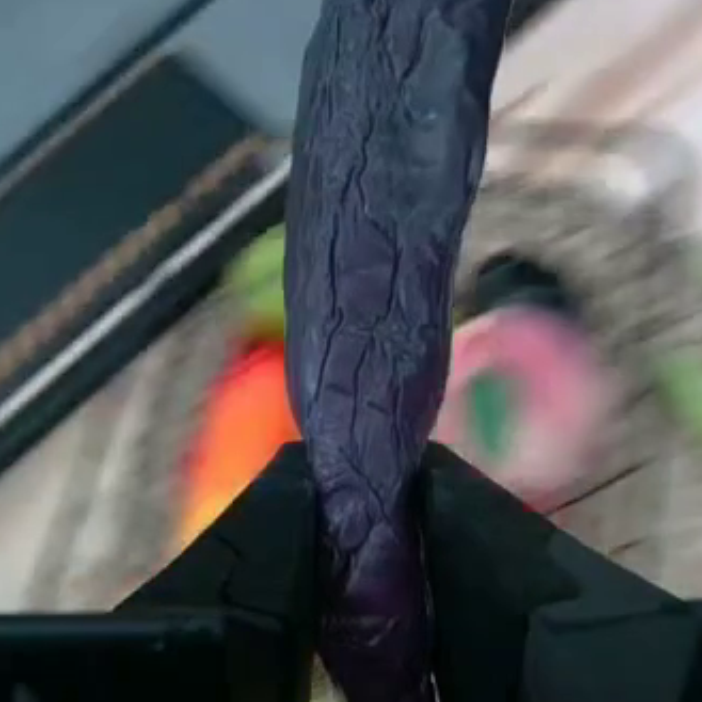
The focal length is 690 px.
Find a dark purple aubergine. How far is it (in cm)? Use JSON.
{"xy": [400, 65], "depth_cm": 9.1}
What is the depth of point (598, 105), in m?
0.44
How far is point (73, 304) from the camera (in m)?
0.48
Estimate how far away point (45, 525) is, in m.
0.43
